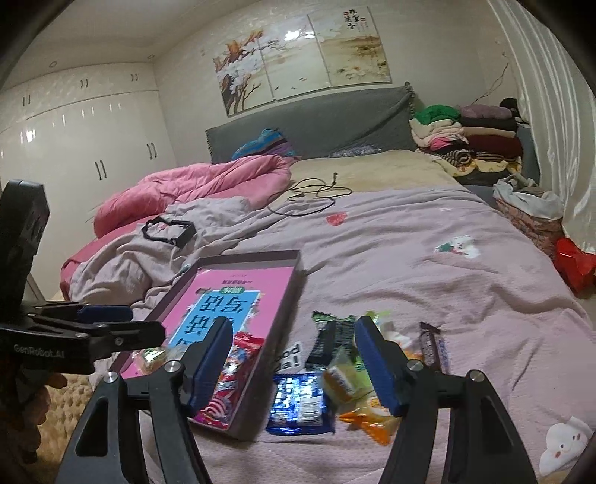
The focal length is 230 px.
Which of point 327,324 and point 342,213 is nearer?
point 327,324

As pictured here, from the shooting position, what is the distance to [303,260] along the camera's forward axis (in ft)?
1.361

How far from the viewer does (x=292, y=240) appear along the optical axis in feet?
1.522

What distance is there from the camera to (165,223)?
580 millimetres

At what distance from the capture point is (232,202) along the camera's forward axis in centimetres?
73.4

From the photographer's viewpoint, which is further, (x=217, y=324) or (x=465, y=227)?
(x=465, y=227)

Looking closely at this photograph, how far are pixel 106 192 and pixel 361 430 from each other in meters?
2.665

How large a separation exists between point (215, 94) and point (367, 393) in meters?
2.934

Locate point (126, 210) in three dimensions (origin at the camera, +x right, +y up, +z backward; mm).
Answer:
(-676, 197, -713)

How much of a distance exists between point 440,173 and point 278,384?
1.021 metres

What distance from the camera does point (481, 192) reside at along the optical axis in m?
1.073

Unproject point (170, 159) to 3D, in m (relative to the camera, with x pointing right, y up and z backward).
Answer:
(-1.676, 1.349, -2.502)

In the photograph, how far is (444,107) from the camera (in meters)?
1.139

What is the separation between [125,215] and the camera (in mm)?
716

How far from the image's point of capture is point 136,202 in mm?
730

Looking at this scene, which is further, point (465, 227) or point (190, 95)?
point (190, 95)

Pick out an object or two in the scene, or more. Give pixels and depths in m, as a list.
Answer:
- blue packet (298,406): 0.177 m
- dark bar (432,348): 0.182 m

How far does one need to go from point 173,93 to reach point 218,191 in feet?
8.358
